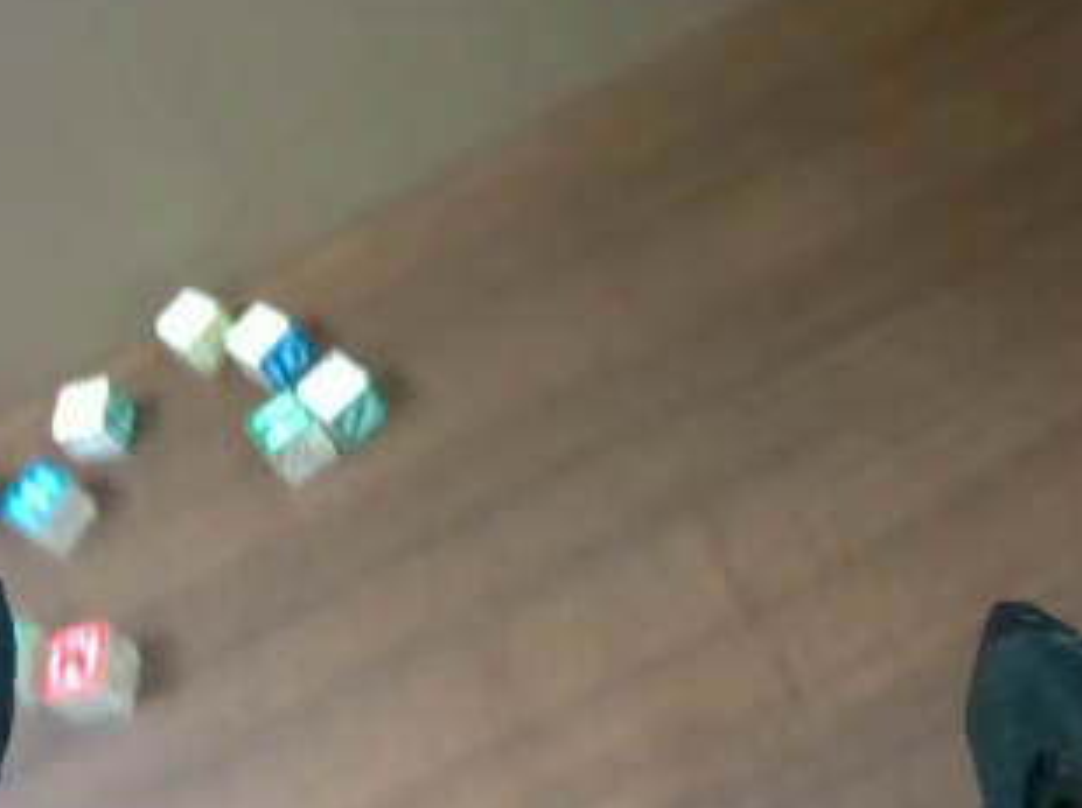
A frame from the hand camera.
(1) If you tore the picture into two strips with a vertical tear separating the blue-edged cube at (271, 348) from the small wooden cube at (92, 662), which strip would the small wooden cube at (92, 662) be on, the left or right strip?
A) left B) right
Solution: A
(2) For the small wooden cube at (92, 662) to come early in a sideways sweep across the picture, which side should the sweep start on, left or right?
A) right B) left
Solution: B
